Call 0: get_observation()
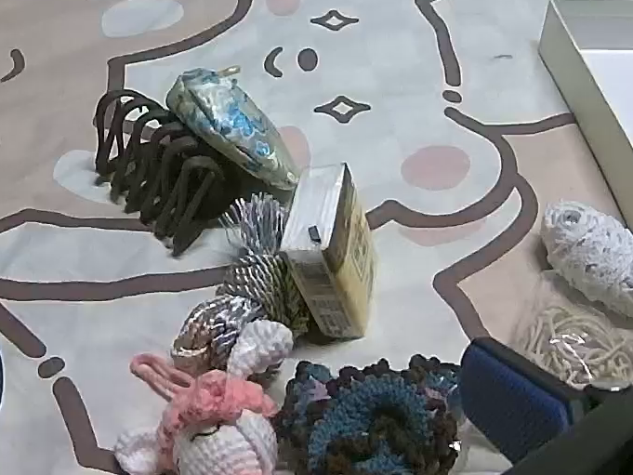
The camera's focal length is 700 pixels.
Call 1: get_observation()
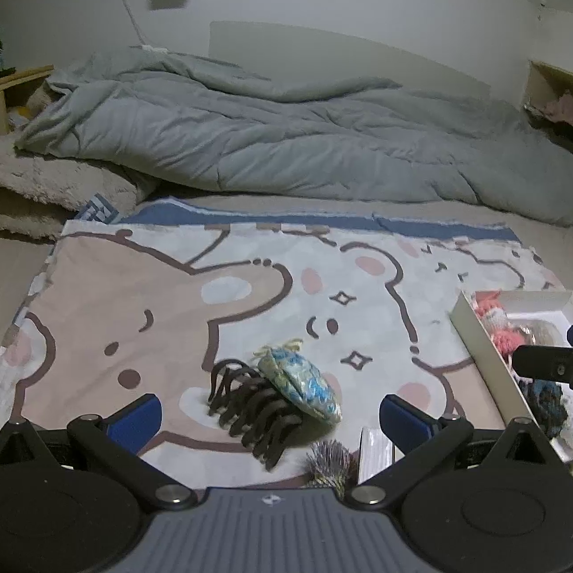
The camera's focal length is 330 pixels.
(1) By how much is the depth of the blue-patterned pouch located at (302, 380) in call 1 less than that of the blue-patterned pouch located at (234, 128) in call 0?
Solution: 10.8 centimetres
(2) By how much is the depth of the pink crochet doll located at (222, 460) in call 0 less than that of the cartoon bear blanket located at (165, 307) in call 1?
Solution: 13.1 centimetres
